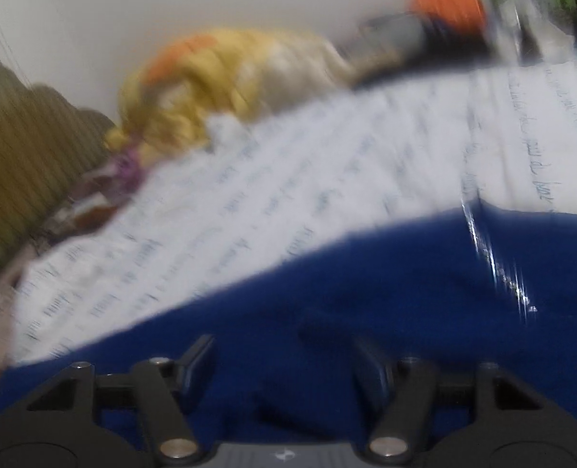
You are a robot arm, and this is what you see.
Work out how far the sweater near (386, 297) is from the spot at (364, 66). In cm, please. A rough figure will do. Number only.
61
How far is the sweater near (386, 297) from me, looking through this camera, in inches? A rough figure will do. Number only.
8
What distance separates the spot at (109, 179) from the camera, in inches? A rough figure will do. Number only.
35
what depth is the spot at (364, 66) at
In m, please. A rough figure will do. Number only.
0.67
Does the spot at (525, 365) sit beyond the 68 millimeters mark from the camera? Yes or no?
Yes.
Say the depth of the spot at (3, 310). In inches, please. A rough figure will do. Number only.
21
